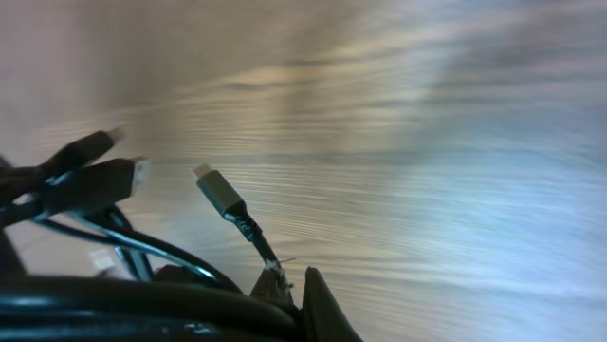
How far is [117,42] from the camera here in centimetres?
32.2

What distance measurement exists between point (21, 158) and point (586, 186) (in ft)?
3.053

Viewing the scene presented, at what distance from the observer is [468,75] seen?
0.164 meters

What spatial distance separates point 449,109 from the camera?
17.7 cm

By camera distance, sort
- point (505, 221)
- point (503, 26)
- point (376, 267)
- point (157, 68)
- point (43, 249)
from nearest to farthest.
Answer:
point (503, 26) < point (505, 221) < point (376, 267) < point (157, 68) < point (43, 249)

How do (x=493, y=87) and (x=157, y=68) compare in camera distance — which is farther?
(x=157, y=68)

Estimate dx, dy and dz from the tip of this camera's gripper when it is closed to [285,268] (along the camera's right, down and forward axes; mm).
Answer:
(-17, 77, 252)

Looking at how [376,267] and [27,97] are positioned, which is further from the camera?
[27,97]

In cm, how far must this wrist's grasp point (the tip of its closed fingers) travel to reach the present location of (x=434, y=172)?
13.9

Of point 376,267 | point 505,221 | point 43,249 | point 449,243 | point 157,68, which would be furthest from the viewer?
point 43,249

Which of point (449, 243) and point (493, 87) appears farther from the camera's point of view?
point (449, 243)

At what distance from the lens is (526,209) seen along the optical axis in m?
0.179

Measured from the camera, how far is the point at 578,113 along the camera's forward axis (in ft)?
0.479

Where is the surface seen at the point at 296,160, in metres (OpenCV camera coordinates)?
(-0.004, -0.008, 0.260)

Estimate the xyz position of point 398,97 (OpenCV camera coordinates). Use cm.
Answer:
(6.0, -4.4, 18.9)

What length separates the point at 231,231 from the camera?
0.374m

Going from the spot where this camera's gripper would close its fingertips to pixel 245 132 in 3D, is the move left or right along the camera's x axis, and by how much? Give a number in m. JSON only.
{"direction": "left", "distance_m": 0.050}

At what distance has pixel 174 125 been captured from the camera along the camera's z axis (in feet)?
1.103

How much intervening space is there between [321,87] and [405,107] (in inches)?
2.35

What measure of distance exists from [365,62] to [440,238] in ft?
0.440

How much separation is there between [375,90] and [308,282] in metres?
0.146

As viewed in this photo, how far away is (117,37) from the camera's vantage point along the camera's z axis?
319mm

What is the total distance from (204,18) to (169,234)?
35.3 cm

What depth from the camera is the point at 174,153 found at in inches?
14.30

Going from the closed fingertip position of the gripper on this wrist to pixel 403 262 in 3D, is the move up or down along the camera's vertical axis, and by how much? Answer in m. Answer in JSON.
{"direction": "down", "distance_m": 0.041}

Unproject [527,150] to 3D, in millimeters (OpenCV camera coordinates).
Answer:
(122, -10, 164)

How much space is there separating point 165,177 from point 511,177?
0.376m
